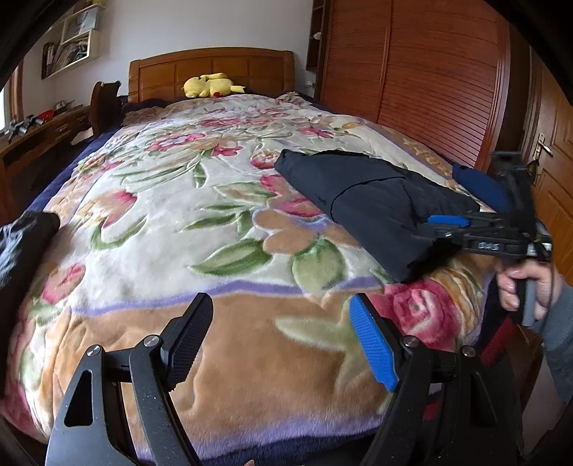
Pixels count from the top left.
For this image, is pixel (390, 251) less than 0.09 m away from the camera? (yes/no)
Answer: no
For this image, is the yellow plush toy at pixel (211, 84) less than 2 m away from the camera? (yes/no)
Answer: yes
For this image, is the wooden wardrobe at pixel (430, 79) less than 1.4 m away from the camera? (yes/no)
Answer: yes
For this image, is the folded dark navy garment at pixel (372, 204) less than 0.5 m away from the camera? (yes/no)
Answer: yes
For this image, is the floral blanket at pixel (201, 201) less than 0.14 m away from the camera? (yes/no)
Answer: no
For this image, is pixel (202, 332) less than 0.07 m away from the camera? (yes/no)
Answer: no
